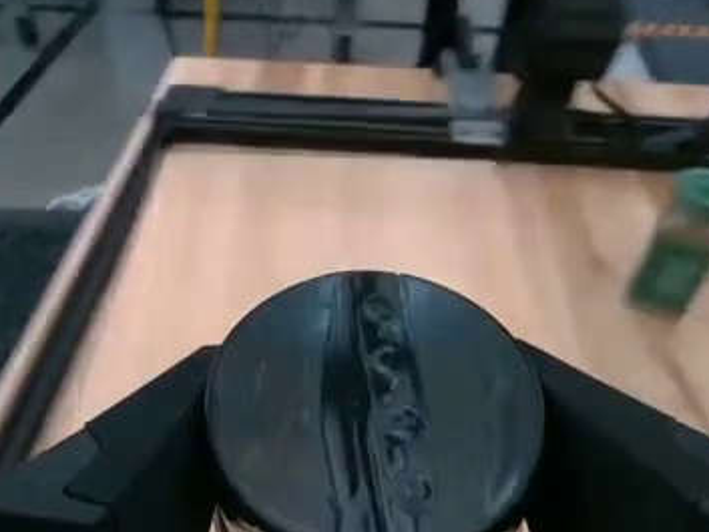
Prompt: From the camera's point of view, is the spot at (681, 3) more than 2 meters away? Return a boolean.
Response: true

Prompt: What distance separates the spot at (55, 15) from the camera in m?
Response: 2.514 meters

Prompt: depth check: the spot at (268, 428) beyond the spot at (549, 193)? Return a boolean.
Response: false

